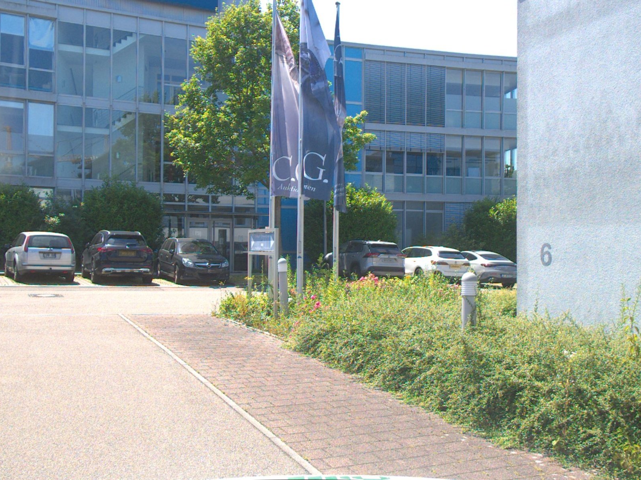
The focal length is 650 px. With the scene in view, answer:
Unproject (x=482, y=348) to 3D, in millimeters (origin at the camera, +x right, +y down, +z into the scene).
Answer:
(1410, 902, 5675)

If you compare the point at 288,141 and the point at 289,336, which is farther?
the point at 288,141

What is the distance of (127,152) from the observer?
1248 inches

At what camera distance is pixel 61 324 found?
10.8 meters

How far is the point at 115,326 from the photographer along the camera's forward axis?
36.0ft

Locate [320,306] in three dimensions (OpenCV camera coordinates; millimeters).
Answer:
(-5, 935, 9558)

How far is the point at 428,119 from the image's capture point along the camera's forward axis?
36115 millimetres

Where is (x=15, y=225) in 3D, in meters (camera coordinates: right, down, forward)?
(-11.44, -0.51, 24.03)

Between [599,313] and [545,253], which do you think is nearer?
[599,313]

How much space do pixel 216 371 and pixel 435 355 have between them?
105 inches

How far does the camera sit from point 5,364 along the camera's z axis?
7.51 meters

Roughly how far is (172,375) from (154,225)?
2046cm

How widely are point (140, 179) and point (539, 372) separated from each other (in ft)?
94.4

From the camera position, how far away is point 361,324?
7.73 meters

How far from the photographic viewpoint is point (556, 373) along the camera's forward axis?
5.22 metres

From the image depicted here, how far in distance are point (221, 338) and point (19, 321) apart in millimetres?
3854

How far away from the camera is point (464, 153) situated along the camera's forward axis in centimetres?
3685

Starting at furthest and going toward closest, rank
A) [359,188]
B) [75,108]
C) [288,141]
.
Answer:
[359,188] > [75,108] > [288,141]

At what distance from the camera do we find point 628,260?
10192mm

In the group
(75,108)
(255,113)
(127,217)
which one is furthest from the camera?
(75,108)

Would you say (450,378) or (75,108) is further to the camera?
(75,108)

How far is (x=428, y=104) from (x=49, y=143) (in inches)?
781

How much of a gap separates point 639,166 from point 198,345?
23.4ft
